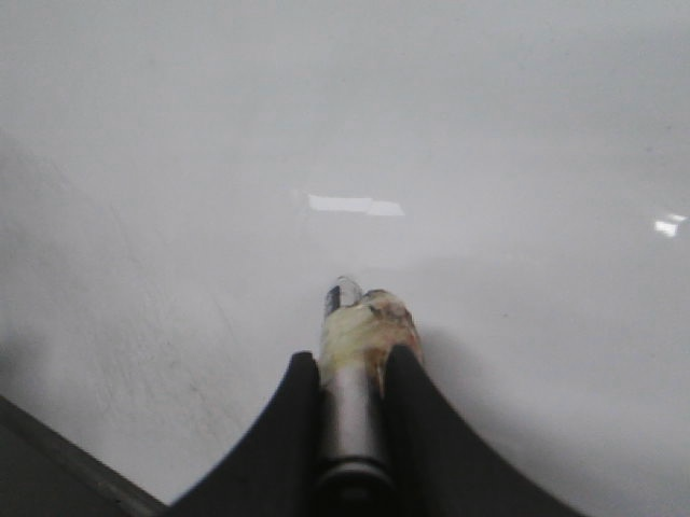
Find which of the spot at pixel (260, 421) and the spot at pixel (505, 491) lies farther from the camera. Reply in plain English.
My answer is the spot at pixel (260, 421).
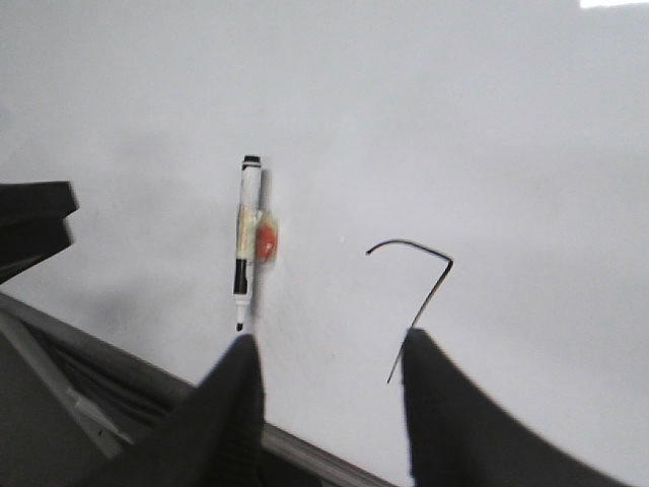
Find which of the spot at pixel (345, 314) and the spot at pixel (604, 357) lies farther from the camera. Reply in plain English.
My answer is the spot at pixel (345, 314).
